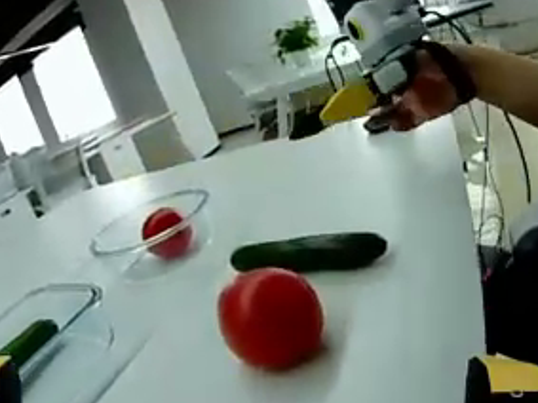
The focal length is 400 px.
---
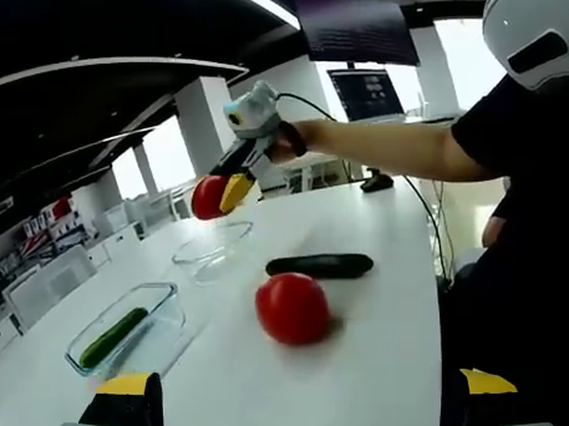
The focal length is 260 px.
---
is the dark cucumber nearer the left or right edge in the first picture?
right
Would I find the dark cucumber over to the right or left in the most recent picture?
left
